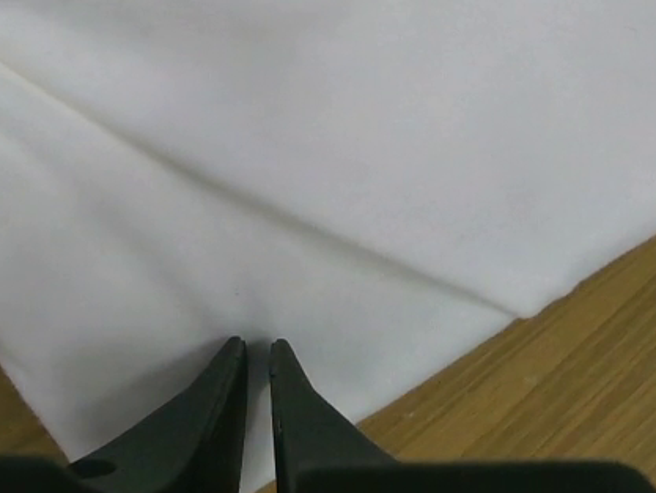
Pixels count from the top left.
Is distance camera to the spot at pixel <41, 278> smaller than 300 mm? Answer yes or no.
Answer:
Yes.
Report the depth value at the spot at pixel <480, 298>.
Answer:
Roughly 179 mm.
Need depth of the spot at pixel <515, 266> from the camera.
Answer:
Roughly 183 mm.
